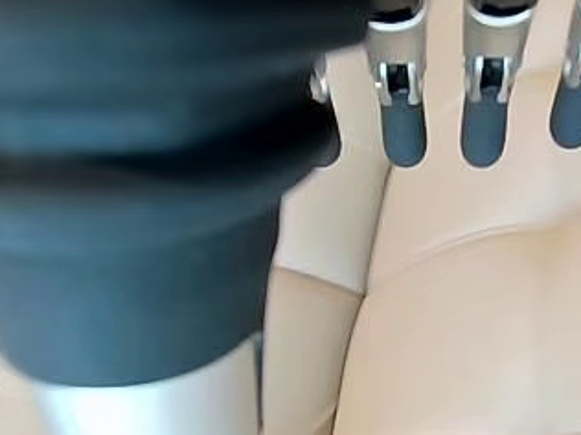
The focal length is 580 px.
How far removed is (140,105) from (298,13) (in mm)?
16

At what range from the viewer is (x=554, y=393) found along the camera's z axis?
1.190 feet

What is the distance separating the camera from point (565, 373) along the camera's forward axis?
1.189 feet

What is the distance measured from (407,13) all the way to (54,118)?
0.11 m

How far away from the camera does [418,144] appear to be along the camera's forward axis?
0.603 feet

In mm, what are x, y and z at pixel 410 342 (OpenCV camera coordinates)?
(111, 116, 519)

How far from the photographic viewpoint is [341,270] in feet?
2.18

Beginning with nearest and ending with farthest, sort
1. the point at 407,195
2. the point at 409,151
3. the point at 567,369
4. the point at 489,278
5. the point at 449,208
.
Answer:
1. the point at 409,151
2. the point at 567,369
3. the point at 489,278
4. the point at 449,208
5. the point at 407,195

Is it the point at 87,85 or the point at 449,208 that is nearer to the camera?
the point at 87,85

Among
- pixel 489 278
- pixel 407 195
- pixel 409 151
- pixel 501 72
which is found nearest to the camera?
pixel 501 72

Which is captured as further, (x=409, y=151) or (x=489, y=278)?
(x=489, y=278)

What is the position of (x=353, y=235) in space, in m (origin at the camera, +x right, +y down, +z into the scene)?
(0.076, 0.022, 0.690)

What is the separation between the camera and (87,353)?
0.186ft

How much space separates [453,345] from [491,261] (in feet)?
0.26

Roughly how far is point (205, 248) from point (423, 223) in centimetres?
55.4

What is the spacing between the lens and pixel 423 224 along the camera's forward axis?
1.921 feet

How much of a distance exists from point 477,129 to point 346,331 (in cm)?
48.1

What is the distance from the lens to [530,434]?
0.36 metres

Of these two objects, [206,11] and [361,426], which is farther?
[361,426]

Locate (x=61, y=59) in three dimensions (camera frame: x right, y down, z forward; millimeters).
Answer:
(-16, -11, 45)

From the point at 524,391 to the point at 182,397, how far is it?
381 mm

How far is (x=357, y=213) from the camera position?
27.69 inches

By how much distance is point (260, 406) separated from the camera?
0.235 ft
